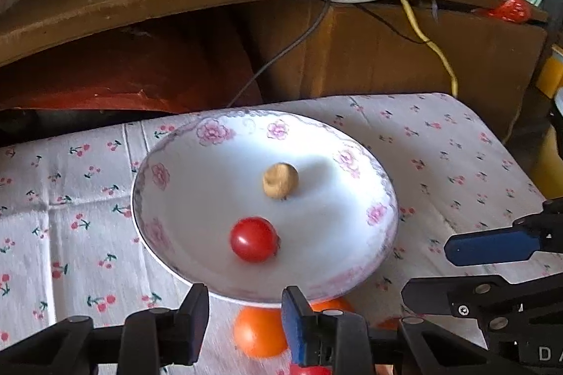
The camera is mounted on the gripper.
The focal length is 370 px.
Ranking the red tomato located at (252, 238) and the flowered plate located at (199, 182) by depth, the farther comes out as the flowered plate.
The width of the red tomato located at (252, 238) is 3.1 centimeters.
